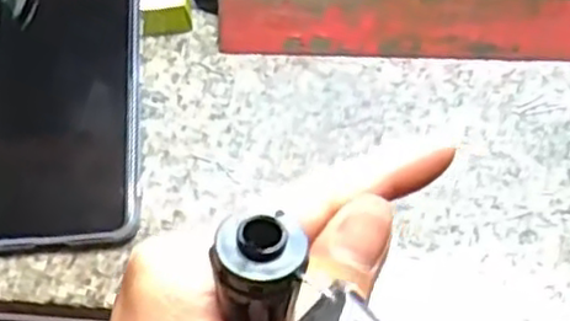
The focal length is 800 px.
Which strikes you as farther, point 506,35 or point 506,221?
point 506,35

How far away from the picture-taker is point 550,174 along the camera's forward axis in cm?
38.3

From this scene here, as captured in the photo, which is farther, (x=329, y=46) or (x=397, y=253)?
(x=329, y=46)

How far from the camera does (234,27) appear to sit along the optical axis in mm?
439

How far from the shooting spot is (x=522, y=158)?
38.9cm

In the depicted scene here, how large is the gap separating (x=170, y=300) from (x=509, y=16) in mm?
303

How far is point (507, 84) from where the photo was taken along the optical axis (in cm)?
41.5

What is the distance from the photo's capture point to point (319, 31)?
433 mm

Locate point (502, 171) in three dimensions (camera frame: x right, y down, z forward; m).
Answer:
(0.106, 0.005, 0.385)

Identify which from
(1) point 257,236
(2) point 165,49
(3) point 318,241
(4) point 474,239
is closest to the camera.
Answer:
(1) point 257,236

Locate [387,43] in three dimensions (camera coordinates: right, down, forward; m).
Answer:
(0.055, -0.063, 0.432)

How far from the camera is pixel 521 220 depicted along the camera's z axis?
0.369m

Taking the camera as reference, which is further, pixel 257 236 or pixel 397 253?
pixel 397 253

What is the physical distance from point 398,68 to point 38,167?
188 millimetres

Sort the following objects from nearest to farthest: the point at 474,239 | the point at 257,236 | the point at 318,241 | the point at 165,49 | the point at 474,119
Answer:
the point at 257,236
the point at 318,241
the point at 474,239
the point at 474,119
the point at 165,49

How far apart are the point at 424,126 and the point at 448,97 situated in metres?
0.023

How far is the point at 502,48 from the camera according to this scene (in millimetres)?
425

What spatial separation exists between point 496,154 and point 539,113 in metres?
0.035

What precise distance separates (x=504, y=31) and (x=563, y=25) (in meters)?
0.031

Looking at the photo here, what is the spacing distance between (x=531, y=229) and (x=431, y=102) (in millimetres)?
87

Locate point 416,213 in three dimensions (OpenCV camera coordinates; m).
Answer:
(0.062, 0.025, 0.376)

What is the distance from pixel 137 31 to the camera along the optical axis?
0.418 meters

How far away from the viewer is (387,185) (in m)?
0.194
